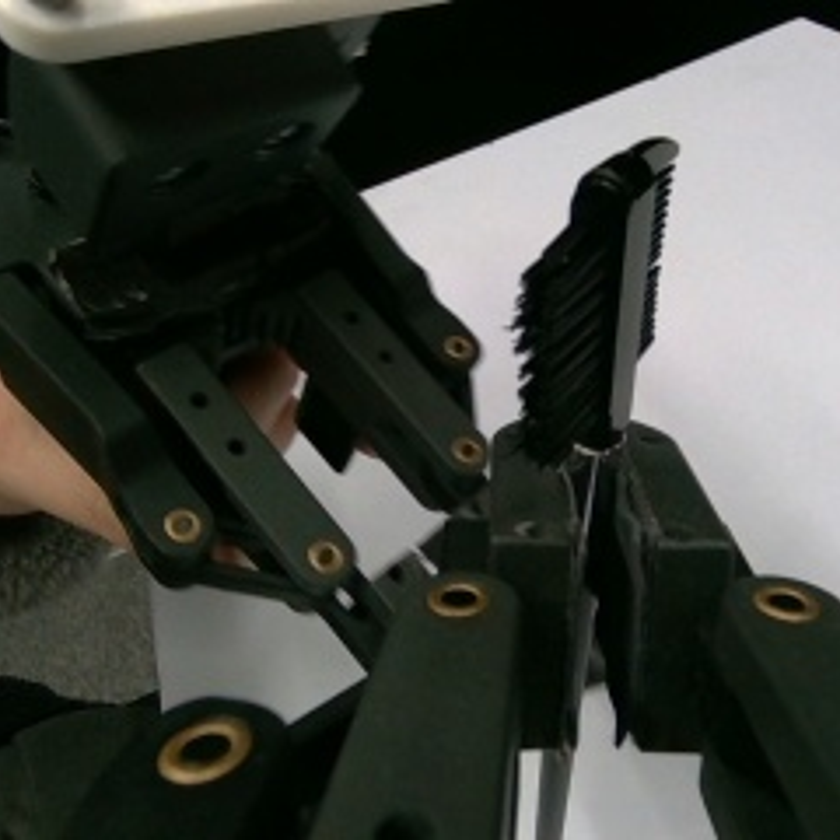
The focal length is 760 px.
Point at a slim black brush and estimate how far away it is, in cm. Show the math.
Position in the image: (600, 299)
Edges: (567, 453), (606, 162)
Span in pixels = sqrt((606 - 567)^2 + (453 - 162)^2) = 294 px
Actual span: about 3.3 cm
Distance from the camera = focal length * actual span / span in pixels = 760 * 3.3 / 294 = 8.5 cm
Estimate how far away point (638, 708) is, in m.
0.078
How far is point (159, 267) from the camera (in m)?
0.134
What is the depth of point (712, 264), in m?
0.363
